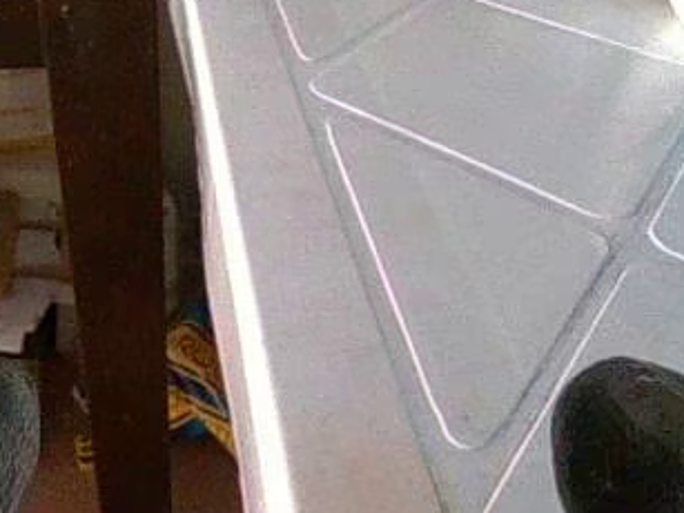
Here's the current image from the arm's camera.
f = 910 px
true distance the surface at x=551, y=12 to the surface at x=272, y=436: 23.0 centimetres
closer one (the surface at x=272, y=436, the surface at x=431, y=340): the surface at x=272, y=436
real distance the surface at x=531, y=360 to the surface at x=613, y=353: 1.7 centimetres
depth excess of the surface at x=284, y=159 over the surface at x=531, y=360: 5.8 centimetres
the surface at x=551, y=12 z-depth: 33.5 centimetres
